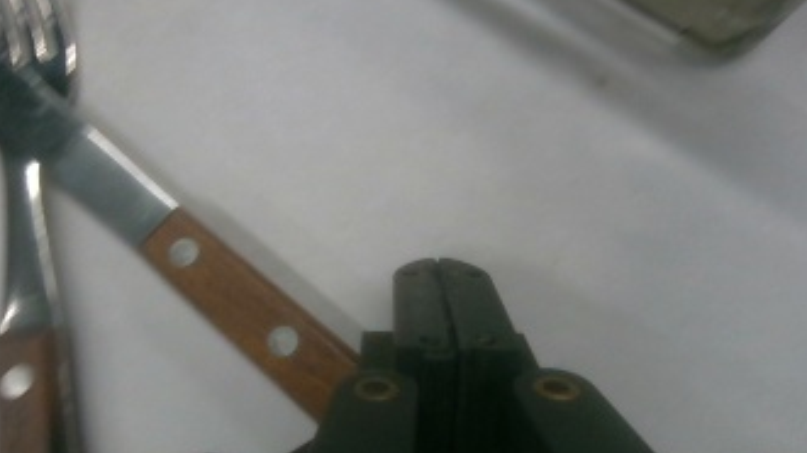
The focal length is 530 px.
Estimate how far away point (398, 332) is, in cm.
7.8
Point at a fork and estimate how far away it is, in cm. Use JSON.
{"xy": [8, 3], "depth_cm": 13.1}
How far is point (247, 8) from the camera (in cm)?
12.7
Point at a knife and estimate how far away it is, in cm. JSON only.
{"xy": [298, 351], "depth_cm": 8.8}
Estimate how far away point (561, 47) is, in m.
0.12
